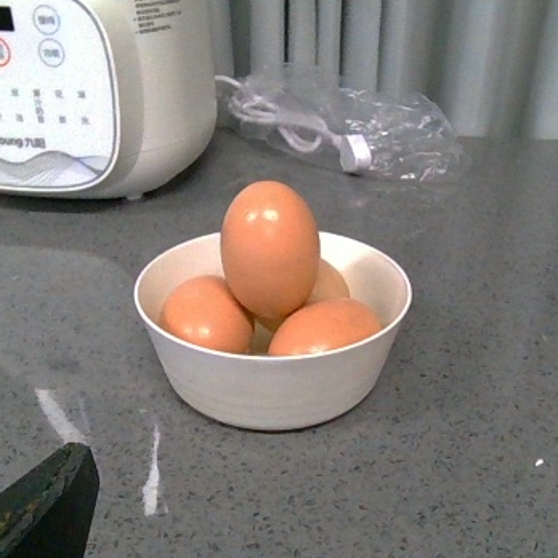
what sideways move puts the gripper in line with the round white bowl at column 278, row 385? Use centimeters. Count left as positive.

1.4

Am I, at my fingertips, closer than 40 centimeters to the brown egg at column 271, row 249? (yes/no)

yes

What's the camera depth reading for the round white bowl at column 278, row 385? Use centimeters.

24.1

